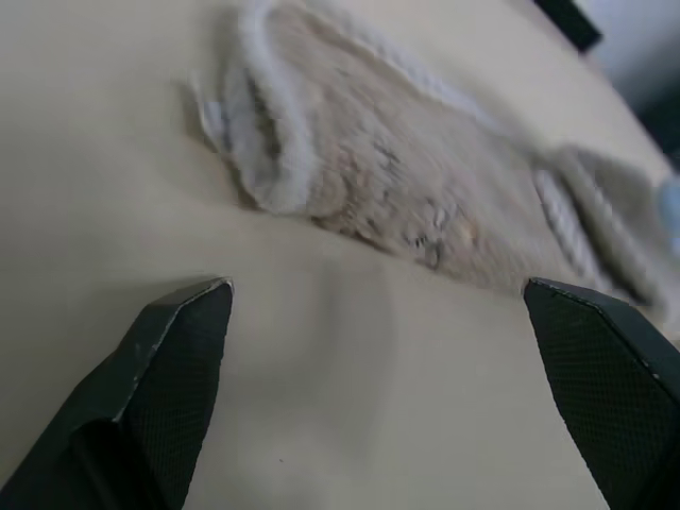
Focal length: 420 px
Report the depth value at pixel (609, 165). (in inches)
Answer: roughly 8.9 in
What's the camera depth reading for pixel (425, 244) (inches)?
Answer: roughly 5.8 in
Camera-to-pixel (130, 111) range (inches)?
Answer: roughly 4.2 in
How distant is pixel (644, 443) from pixel (425, 244) (inches)?
Answer: roughly 3.7 in
